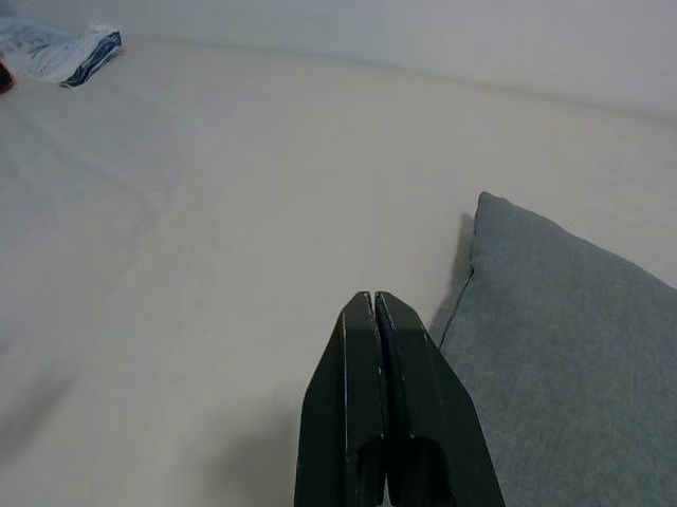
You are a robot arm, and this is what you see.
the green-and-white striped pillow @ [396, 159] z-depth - Not visible
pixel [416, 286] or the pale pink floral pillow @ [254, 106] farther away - Not in frame
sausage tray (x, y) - Sausage tray not visible
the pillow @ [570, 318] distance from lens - 32.1 centimetres
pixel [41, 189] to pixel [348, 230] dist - 39.5 centimetres
